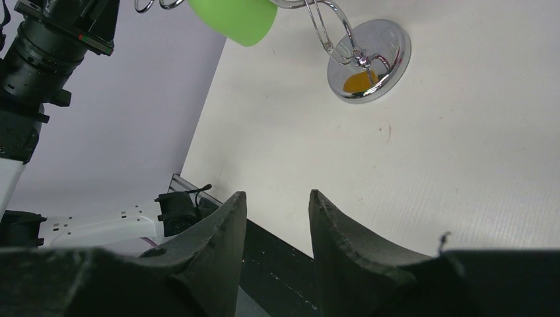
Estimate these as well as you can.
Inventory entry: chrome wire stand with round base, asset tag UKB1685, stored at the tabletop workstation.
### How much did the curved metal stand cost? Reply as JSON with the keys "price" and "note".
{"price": null, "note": "The photo doesn't show what the stand cost."}

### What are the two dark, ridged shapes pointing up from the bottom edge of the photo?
They are the fingers of the gripper that the camera is mounted on.

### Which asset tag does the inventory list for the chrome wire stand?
The chrome wire stand is listed under asset tag UKB1685.

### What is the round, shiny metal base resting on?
A white tabletop

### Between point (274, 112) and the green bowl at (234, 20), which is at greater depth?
point (274, 112)

